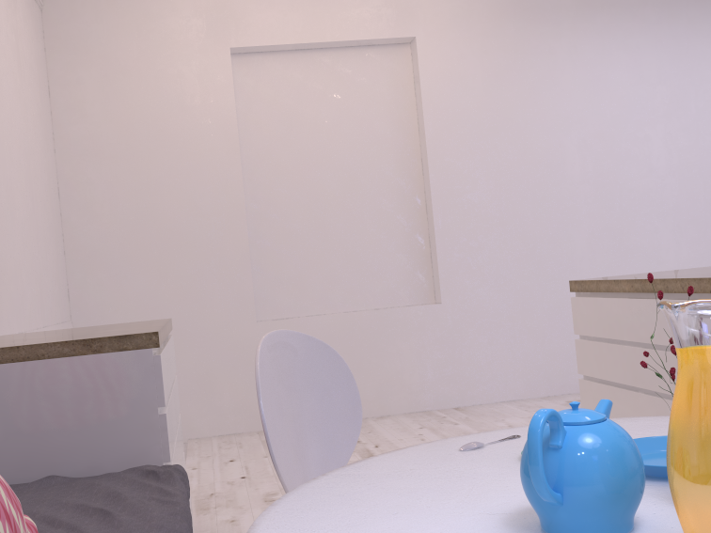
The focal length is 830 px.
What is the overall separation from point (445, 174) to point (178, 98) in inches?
71.4

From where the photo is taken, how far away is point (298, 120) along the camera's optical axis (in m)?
5.56

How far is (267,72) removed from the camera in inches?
218

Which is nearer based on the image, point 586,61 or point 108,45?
point 108,45

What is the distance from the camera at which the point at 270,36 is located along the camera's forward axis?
540 cm

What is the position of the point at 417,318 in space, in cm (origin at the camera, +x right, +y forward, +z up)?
(40, 553, -34)

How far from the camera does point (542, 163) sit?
5.72 m

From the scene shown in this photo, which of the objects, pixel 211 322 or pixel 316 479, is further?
pixel 211 322

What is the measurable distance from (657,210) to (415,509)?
519 cm

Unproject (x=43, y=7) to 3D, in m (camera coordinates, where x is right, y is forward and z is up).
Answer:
(-1.95, 5.15, 1.62)

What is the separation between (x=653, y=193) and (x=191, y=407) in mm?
3443

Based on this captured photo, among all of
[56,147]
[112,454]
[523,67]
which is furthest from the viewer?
[523,67]

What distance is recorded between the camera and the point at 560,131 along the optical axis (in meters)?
5.75

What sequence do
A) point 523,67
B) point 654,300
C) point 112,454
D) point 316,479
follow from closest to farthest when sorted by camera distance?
point 316,479, point 112,454, point 654,300, point 523,67

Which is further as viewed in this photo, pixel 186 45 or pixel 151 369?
pixel 186 45

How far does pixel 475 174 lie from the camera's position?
563 centimetres

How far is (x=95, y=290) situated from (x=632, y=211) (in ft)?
11.9

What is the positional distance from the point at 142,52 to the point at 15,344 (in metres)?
3.35

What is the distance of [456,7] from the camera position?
18.5ft

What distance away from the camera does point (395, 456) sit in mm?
1444

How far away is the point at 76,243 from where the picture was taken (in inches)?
202

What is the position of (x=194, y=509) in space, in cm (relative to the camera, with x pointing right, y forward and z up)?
(-70, 356, -105)

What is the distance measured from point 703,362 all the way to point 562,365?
505cm
